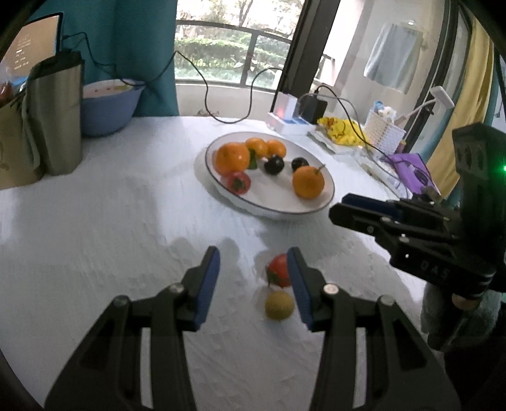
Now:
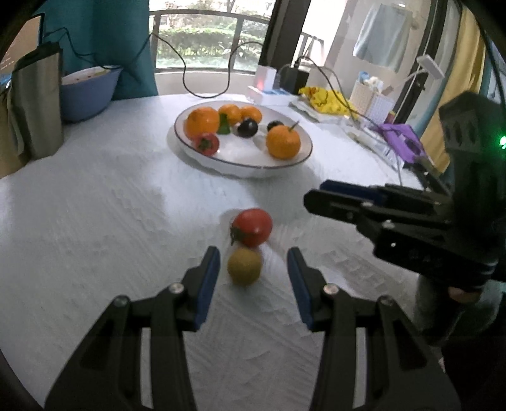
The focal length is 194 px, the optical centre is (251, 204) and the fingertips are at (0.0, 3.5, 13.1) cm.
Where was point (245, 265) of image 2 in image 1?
[280, 304]
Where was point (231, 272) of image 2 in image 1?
[267, 310]
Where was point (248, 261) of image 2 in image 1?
[282, 301]
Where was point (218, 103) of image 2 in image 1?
[243, 134]
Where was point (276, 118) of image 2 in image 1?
[300, 155]
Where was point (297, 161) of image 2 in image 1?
[321, 202]
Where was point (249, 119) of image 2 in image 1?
[276, 156]
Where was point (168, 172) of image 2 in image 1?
[199, 208]
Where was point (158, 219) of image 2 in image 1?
[195, 259]
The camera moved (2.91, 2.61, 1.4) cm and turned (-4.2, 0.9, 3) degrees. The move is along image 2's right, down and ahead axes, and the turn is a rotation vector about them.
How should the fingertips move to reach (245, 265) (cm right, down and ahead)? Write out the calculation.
Match in image 1: (280, 304)
Lens distortion: too large to triangulate
Depth by eye ~ 12.3 cm
Right of the camera ~ -0.4 cm
Down from the camera ~ 4.1 cm
Offset = (right, down, depth) - fingertips = (-0.4, 4.1, 12.3) - (0.0, 3.5, 13.1) = (-0.4, 0.6, -0.8) cm
Between the fingers? yes
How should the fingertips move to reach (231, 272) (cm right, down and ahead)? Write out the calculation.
Match in image 1: (267, 310)
Lens distortion: too large to triangulate
Depth by eye ~ 12.4 cm
Right of the camera ~ -1.4 cm
Down from the camera ~ 4.6 cm
Offset = (right, down, depth) - fingertips = (-1.4, 4.6, 12.4) - (0.0, 3.5, 13.1) = (-1.4, 1.1, -0.7) cm
Between the fingers? yes
